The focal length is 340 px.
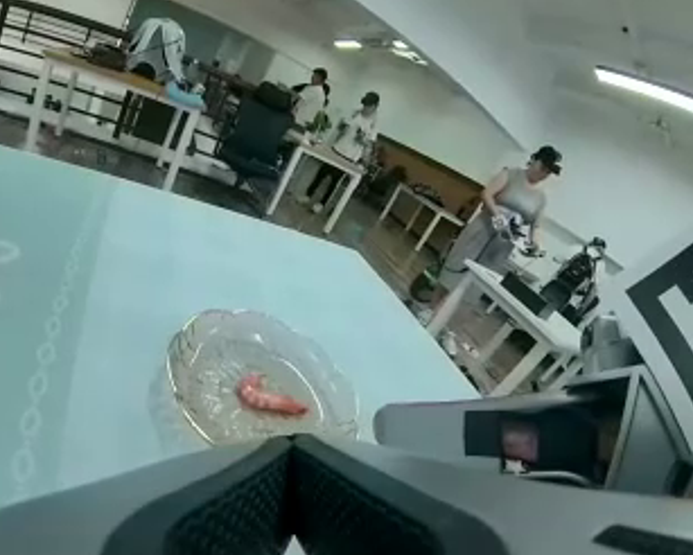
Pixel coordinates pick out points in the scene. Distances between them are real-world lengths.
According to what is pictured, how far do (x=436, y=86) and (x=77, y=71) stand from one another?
522.1 cm

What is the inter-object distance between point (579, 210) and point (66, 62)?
5234mm

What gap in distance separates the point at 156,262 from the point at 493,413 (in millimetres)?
337

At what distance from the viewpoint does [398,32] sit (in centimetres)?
300.6

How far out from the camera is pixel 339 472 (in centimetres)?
8.0

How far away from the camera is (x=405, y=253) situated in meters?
4.622

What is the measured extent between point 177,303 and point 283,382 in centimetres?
12.7

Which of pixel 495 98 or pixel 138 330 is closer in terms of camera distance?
pixel 138 330

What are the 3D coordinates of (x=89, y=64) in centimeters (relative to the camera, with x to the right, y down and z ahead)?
(-135.6, -120.0, 135.0)

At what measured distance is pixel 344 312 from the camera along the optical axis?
0.480 m

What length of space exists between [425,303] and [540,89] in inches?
142.06

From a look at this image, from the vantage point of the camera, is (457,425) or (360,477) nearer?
(360,477)

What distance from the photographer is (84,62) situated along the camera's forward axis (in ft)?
4.393

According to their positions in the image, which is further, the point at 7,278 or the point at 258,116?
the point at 258,116

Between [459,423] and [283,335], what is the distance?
8.23 inches

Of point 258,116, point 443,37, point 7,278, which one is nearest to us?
point 7,278

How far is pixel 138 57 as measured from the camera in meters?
1.573

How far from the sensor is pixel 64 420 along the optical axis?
0.150m

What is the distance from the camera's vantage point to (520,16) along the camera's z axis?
3493 millimetres

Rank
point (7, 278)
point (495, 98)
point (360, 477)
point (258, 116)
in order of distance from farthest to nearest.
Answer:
point (495, 98) → point (258, 116) → point (7, 278) → point (360, 477)

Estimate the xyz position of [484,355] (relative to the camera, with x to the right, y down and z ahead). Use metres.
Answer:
(0.971, 0.538, 2.347)

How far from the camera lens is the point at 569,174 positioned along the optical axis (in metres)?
4.177

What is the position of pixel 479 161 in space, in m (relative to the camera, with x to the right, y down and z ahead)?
(2.007, -1.705, 4.912)
